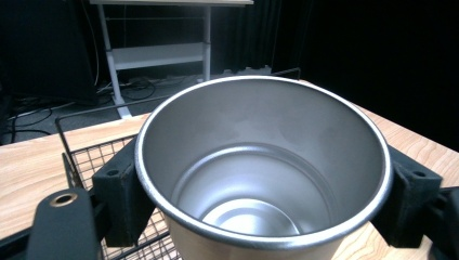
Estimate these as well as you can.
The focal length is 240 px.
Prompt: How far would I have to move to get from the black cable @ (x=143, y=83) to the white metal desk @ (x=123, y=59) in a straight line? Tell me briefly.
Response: About 16.8 inches apart.

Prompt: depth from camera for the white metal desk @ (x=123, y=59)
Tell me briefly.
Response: Maybe 63.2 inches.

